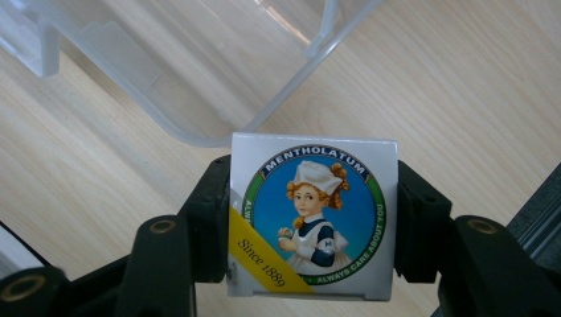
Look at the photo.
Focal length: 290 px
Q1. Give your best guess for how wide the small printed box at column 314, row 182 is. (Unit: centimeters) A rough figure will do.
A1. Approx. 5 centimeters

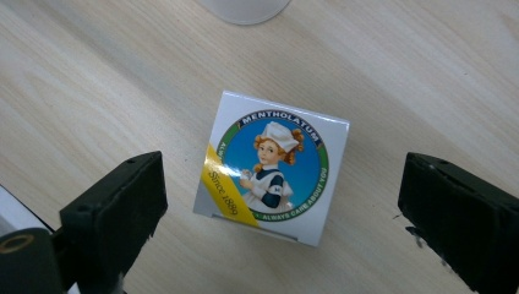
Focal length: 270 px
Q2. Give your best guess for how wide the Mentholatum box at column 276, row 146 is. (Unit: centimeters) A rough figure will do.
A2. Approx. 4 centimeters

